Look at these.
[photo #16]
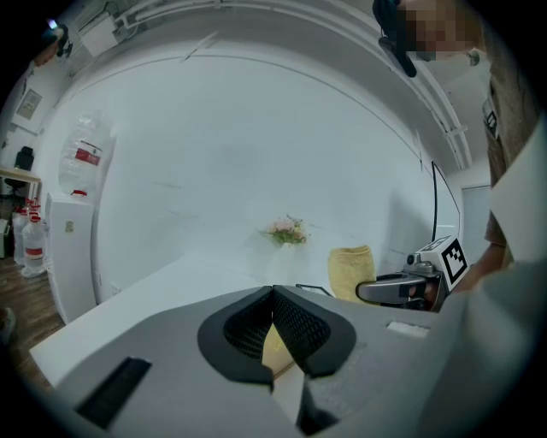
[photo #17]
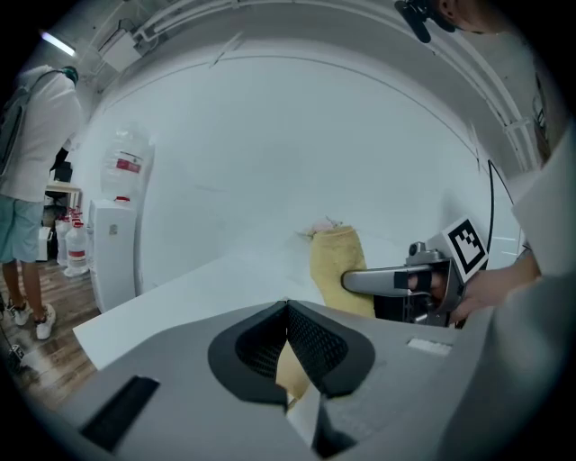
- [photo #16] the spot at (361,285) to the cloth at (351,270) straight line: 3 cm.
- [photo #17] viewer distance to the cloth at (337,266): 17 cm.
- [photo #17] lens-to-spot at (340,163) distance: 59 cm.
